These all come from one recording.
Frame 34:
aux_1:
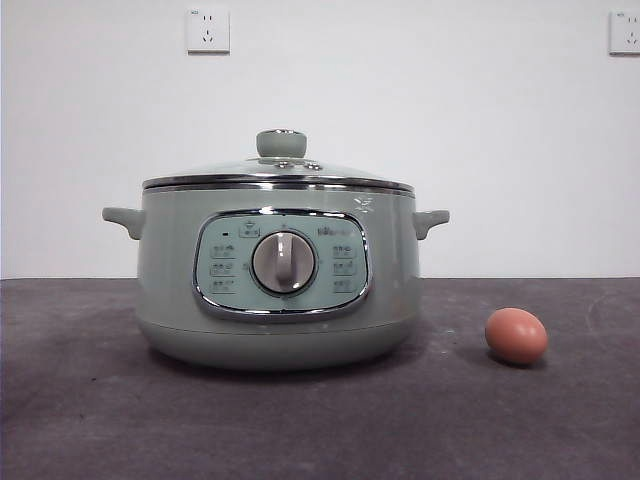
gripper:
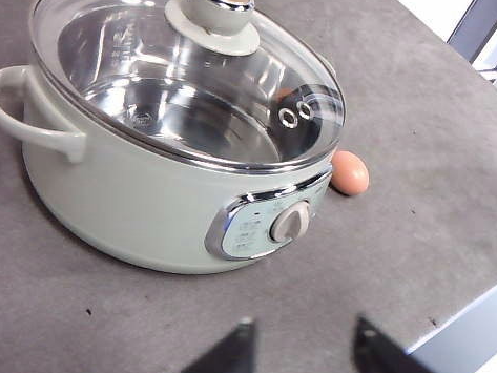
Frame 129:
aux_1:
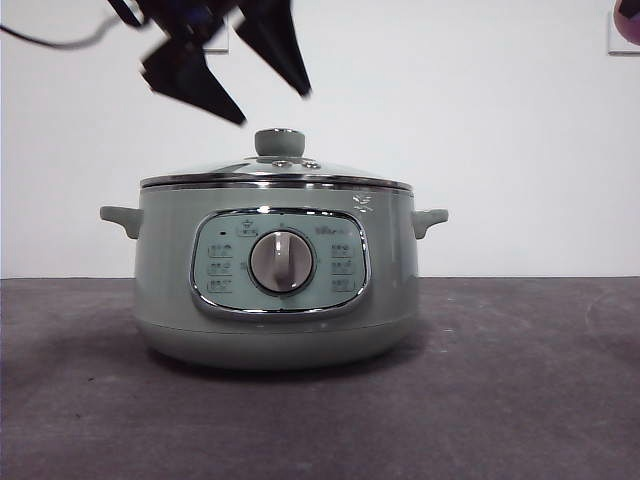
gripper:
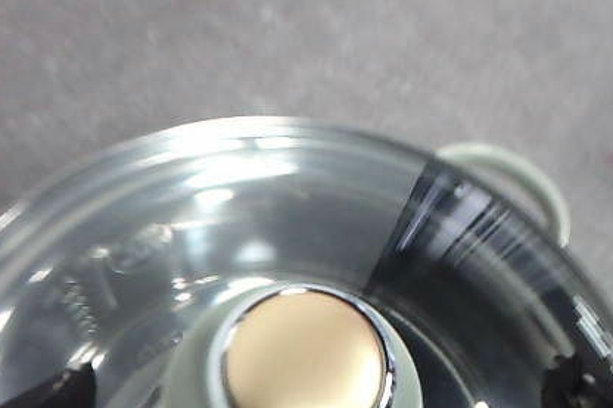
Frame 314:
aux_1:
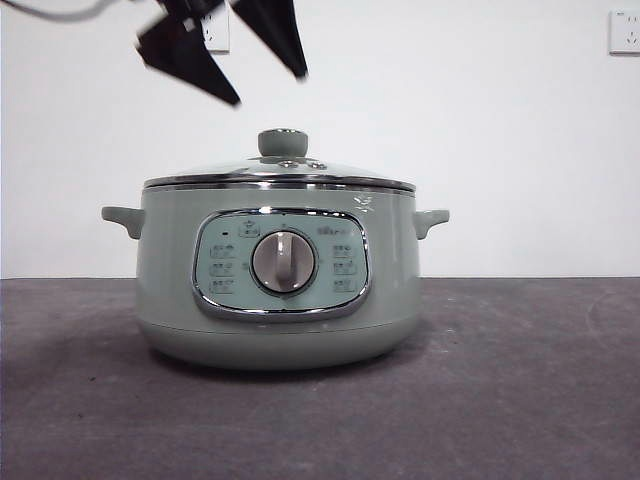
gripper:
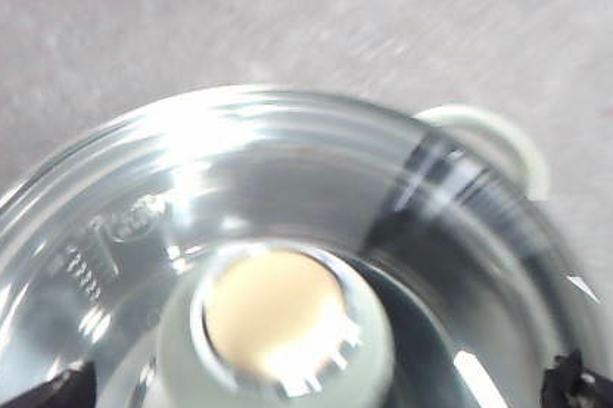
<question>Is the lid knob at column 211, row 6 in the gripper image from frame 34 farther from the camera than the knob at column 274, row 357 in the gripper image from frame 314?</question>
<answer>Yes</answer>
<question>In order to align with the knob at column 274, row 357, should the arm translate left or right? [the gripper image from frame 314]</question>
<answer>Left</answer>
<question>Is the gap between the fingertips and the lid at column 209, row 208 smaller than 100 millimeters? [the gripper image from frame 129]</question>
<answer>No</answer>
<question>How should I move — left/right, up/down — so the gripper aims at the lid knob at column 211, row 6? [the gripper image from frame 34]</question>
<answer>Left by 63 millimeters, up by 105 millimeters</answer>
